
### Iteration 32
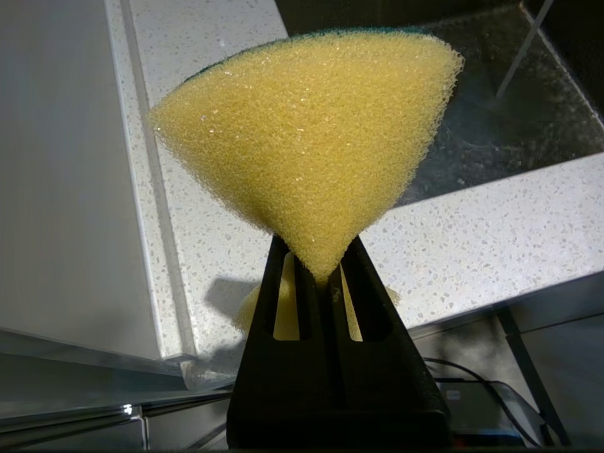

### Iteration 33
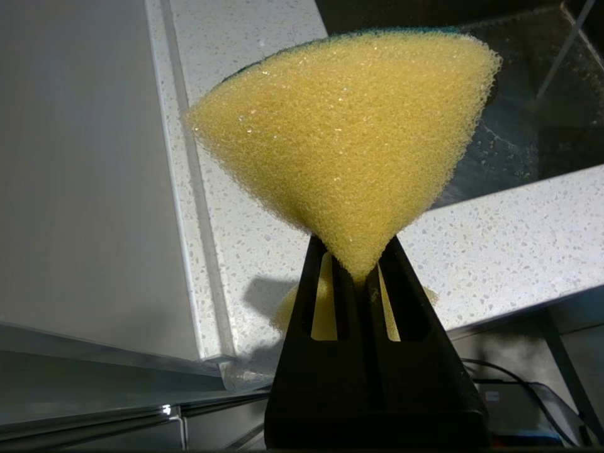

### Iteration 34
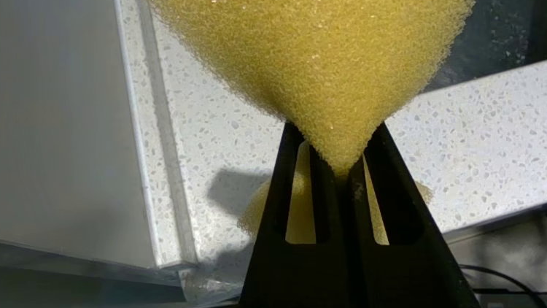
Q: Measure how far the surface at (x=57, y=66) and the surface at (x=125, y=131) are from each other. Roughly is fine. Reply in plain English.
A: approx 72 mm
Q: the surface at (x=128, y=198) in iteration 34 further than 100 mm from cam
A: yes
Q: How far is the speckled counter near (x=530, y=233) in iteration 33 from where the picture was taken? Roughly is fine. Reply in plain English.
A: 336 mm from the camera.
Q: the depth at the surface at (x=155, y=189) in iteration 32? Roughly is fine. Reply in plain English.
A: I'd estimate 308 mm.
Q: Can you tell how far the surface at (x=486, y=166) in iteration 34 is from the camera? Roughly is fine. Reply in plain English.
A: About 326 mm from the camera.
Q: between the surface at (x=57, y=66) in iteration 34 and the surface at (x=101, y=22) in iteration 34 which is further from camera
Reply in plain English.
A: The surface at (x=101, y=22) in iteration 34 is deeper.
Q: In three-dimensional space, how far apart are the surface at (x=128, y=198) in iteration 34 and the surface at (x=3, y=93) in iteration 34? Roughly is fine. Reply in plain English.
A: Close to 104 mm.
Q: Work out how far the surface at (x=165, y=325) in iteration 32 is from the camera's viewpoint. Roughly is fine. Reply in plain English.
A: I'd estimate 268 mm.
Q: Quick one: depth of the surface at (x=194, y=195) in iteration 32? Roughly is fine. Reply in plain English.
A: 348 mm, roughly.
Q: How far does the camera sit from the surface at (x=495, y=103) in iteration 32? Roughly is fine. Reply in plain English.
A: 676 mm, roughly.
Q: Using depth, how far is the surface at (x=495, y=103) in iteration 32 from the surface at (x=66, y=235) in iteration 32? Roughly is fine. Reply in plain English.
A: Roughly 682 mm in a straight line.
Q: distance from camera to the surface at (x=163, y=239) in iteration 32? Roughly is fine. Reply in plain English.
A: The camera is 297 mm from the surface at (x=163, y=239) in iteration 32.
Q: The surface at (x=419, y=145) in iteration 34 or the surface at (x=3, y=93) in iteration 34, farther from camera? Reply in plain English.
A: I think the surface at (x=419, y=145) in iteration 34.
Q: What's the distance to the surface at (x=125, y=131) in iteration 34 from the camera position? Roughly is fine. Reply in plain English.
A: The camera is 276 mm from the surface at (x=125, y=131) in iteration 34.
